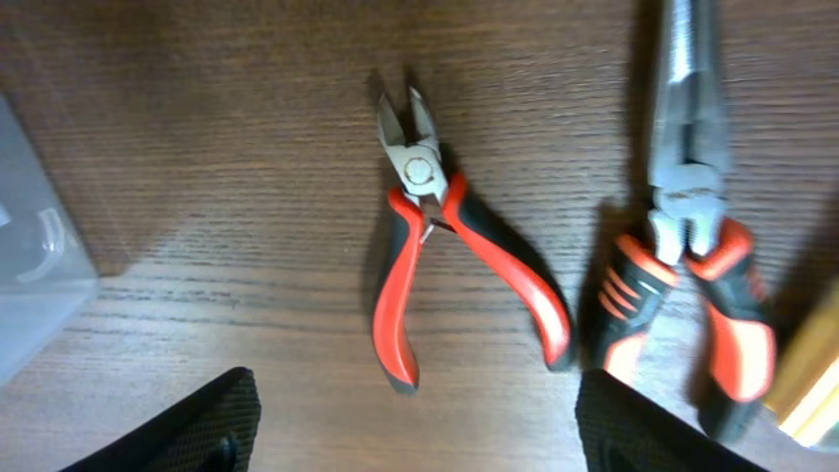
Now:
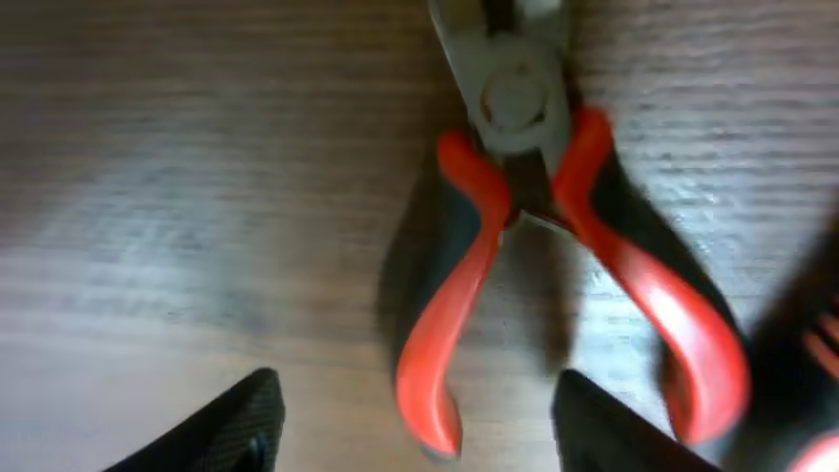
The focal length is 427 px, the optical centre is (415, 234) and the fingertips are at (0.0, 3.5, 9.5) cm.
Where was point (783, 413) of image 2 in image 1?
[596, 337]
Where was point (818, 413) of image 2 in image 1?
[607, 333]
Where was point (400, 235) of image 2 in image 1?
[372, 242]
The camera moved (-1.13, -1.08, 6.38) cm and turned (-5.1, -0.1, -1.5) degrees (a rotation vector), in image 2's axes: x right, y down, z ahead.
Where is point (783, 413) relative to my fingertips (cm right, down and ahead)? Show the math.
In image 1: (596, 337)
Lens distortion: small
Corrected for the turn = (596, 337) rotated by (5.1, 0.1, 1.5) degrees = (591, 302)
Shift in x = 591 − 783 = -192 px
Pixels from centre = 591 − 415 = 176 px
Depth = (focal length × move right − pixels from centre × move ahead) ÷ shift = (427 × (-1.13) − 176 × 6.38) ÷ (-192) = (-482.51 − 1122.88) ÷ (-192) = -1605.39 ÷ (-192) = 8.4 cm
Right of the camera = (x − centre x) × depth ÷ focal length = (783 − 415) × 8.4 ÷ 427 = 7.2 cm
Down from the camera = (y − centre y) × depth ÷ focal length = (413 − 234) × 8.4 ÷ 427 = 3.5 cm
From the fingertips = (right, down, depth) − fingertips = (7.2, 3.5, 8.4) − (0.0, 3.5, 9.5) = (7.2, 0.0, -1.1) cm
If I closed now, would that point be between the fingertips? no
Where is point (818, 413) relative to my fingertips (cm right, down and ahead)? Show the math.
In image 1: (607, 333)
Lens distortion: small
Corrected for the turn = (607, 333) rotated by (5.1, 0.1, 1.5) degrees = (603, 299)
Shift in x = 603 − 818 = -215 px
Pixels from centre = 603 − 415 = 188 px
Depth = (focal length × move right − pixels from centre × move ahead) ÷ shift = (427 × (-1.13) − 188 × 6.38) ÷ (-215) = (-482.51 − 1199.44) ÷ (-215) = -1681.95 ÷ (-215) = 7.8 cm
Right of the camera = (x − centre x) × depth ÷ focal length = (818 − 415) × 7.8 ÷ 427 = 7.4 cm
Down from the camera = (y − centre y) × depth ÷ focal length = (413 − 234) × 7.8 ÷ 427 = 3.3 cm
From the fingertips = (right, down, depth) − fingertips = (7.4, 3.3, 7.8) − (0.0, 3.5, 9.5) = (7.4, -0.2, -1.7) cm
If I closed now, would that point be between the fingertips? no
